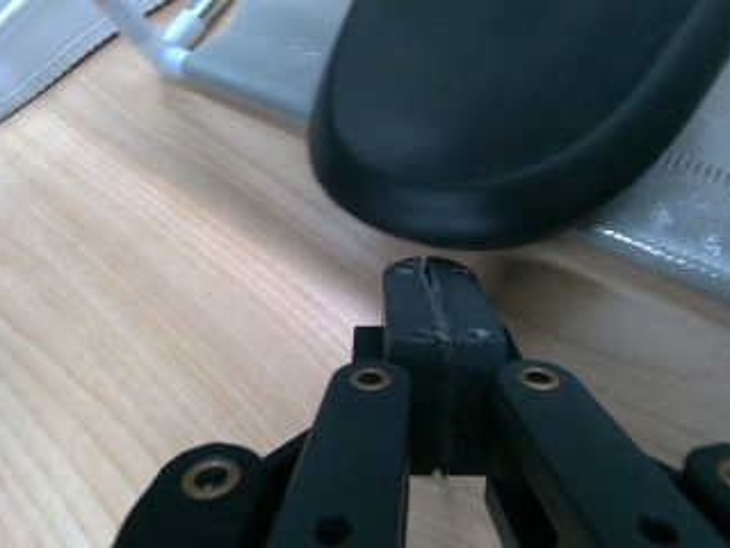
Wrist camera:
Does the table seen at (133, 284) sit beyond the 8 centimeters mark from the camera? yes
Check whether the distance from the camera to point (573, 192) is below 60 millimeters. no
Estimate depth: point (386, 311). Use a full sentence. The distance from the camera to point (386, 311) is 8.6 centimeters.
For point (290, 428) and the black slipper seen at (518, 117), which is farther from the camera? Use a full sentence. Of point (290, 428) and the black slipper seen at (518, 117), the camera is farther from point (290, 428).
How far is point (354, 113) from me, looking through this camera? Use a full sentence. Relative to the camera, point (354, 113) sits at a depth of 11.5 centimeters.
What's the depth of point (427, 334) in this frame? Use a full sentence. The camera is separated from point (427, 334) by 7.8 centimeters.
